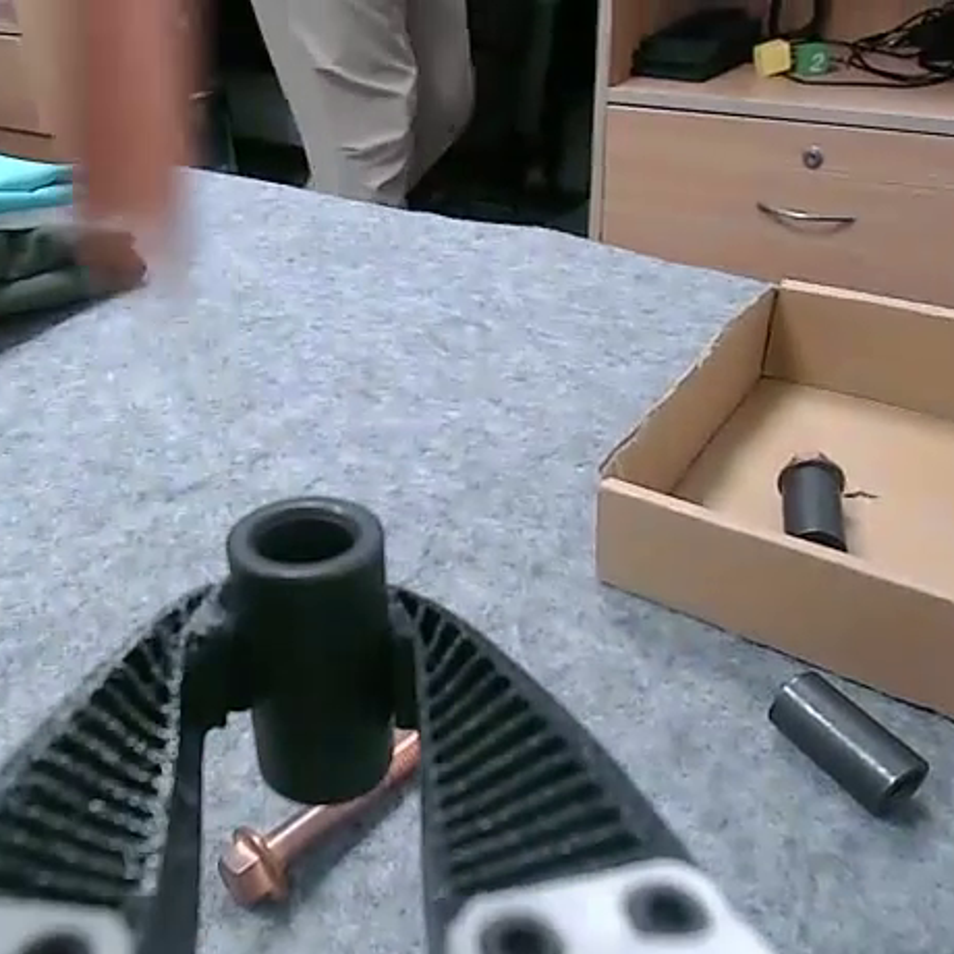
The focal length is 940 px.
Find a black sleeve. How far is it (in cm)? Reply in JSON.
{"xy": [307, 650], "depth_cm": 11.9}
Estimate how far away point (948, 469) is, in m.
0.328
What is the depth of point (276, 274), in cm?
52.2
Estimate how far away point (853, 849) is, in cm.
22.3
